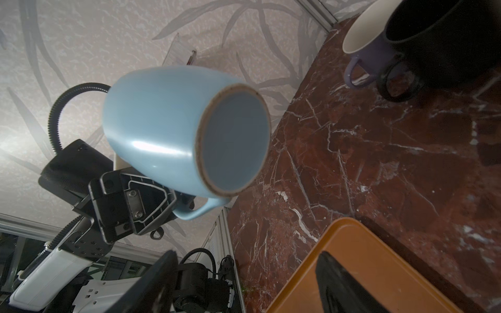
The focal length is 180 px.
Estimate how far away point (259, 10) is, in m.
0.544
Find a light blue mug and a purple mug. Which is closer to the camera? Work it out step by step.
Light blue mug: pixel (186, 126), depth ≈ 7.7 cm
Purple mug: pixel (371, 52), depth ≈ 27.4 cm
Comparison: 7.7 < 27.4
Answer: light blue mug
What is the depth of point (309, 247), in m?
0.314
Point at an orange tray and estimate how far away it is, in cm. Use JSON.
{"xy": [397, 286], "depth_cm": 19.6}
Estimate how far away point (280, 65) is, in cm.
61.0
